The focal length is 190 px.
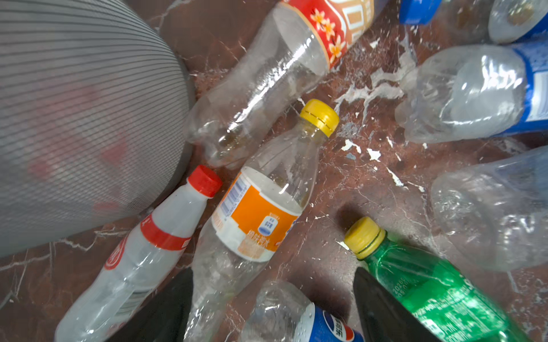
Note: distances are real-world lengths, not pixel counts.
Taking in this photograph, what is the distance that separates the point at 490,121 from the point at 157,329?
0.631ft

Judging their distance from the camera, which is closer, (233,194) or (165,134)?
(233,194)

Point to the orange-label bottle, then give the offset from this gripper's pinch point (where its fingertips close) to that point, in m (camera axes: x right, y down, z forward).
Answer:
[254, 218], offset (-0.012, -0.019, 0.041)

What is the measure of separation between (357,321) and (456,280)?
0.09 metres

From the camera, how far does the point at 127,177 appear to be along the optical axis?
14.9 centimetres

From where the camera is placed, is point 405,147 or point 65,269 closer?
point 405,147

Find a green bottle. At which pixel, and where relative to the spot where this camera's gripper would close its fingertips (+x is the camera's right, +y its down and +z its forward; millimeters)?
(430, 295), offset (109, 30, 37)

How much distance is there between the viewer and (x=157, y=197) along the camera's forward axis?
0.21m

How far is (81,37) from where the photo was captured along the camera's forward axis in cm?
11.4

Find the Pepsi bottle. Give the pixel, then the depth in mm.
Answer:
(284, 311), 150 mm

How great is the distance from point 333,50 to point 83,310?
0.30 m

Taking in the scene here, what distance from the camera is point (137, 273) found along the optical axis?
176 millimetres

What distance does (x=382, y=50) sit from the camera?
0.17 metres

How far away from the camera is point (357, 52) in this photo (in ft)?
0.58

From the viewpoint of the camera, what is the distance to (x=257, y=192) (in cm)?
13.5

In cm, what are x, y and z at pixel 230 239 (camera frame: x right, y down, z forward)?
(-3.0, 4.7, 13.8)

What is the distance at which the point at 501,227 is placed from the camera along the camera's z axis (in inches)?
4.08

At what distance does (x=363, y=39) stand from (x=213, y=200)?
21.0 cm

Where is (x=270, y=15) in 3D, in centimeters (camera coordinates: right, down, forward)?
(-0.2, -10.5, 13.9)

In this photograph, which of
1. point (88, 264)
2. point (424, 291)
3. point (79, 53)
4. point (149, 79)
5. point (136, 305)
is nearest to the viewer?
point (79, 53)
